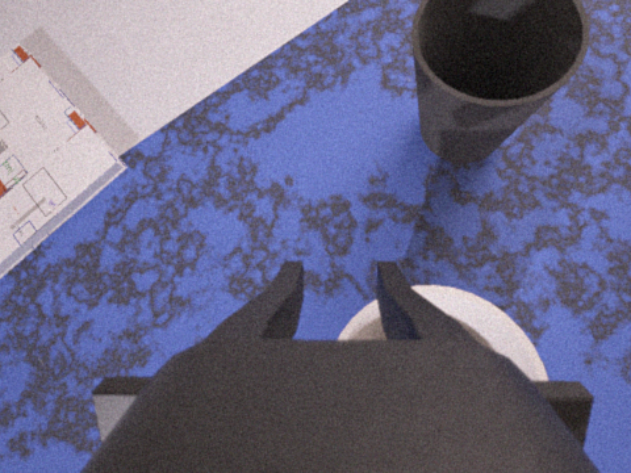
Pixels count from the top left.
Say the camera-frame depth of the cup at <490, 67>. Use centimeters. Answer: roughly 25.6 cm
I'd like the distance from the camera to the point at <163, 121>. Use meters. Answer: roughly 0.321 m
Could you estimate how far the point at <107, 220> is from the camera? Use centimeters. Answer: roughly 30.6 cm
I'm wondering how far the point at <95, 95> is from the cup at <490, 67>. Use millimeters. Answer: roughly 311 mm
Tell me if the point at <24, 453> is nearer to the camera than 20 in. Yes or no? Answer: yes
